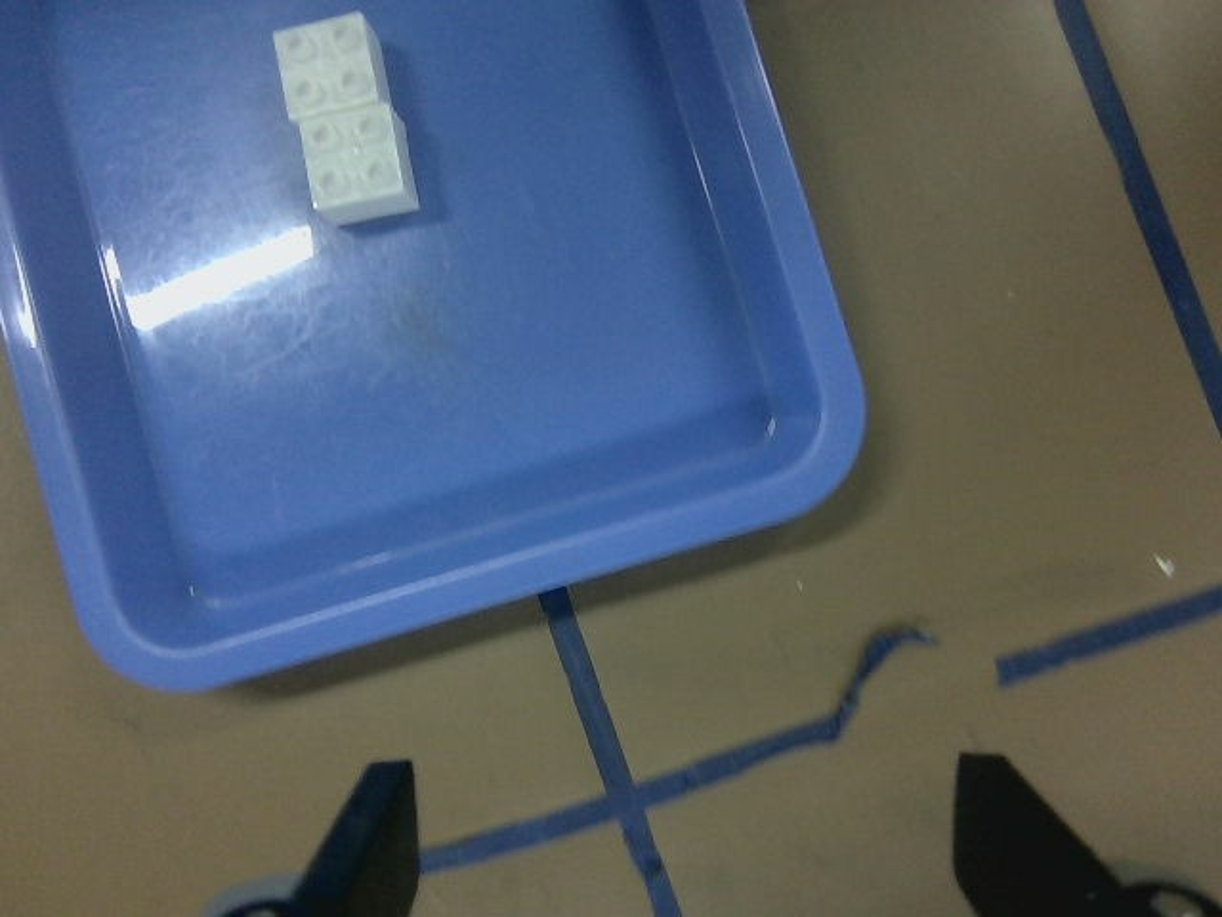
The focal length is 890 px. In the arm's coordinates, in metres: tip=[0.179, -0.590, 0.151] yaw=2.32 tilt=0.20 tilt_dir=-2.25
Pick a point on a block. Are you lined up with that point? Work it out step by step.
Block: pixel (358, 167)
Spot straight below the gripper: (664, 661)
Gap right in the picture: about -0.099 m
Gap up in the picture: about 0.170 m
Picture right, in the arm's axes = (cos(yaw), sin(yaw)) = (cos(2.32), sin(2.32)) = (-0.681, 0.732)
Picture up, in the arm's axes = (-sin(yaw), cos(yaw)) = (-0.732, -0.681)
Move = gap right * picture right + gap up * picture up = -0.099 * (-0.681, 0.732) + 0.170 * (-0.732, -0.681) = (-0.057, -0.188) m
Goal = tip + move = (0.179, -0.590) + (-0.057, -0.188) = (0.122, -0.778) m
Distance to move = sqrt((-0.057)^2 + (-0.188)^2) = 0.196 m
Lined up (within 0.02 m)? 0.196 >= 0.02, so no
